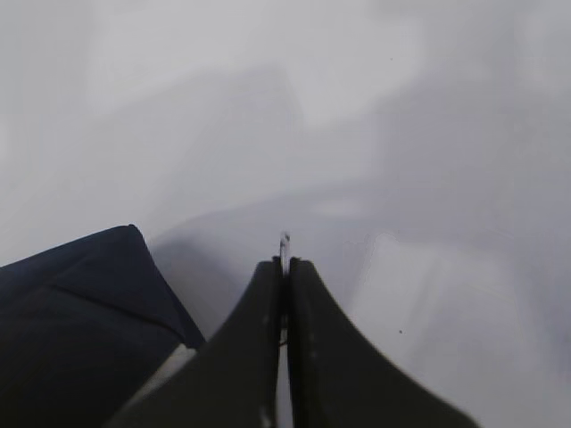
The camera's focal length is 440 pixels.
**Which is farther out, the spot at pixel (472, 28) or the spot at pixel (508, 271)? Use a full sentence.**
Of the spot at pixel (472, 28) and the spot at pixel (508, 271), the more distant from the viewpoint is the spot at pixel (472, 28).

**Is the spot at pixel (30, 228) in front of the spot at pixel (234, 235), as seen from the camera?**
Nope

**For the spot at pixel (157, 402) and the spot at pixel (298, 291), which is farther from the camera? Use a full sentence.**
Of the spot at pixel (157, 402) and the spot at pixel (298, 291), the one farther from the camera is the spot at pixel (298, 291).

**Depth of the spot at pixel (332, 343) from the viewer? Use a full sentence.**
From the viewpoint of this photo, the spot at pixel (332, 343) is 7.8cm away.

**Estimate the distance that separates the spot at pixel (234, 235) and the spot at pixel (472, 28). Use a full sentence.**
From the spot at pixel (234, 235) to the spot at pixel (472, 28) it is 17.8cm.

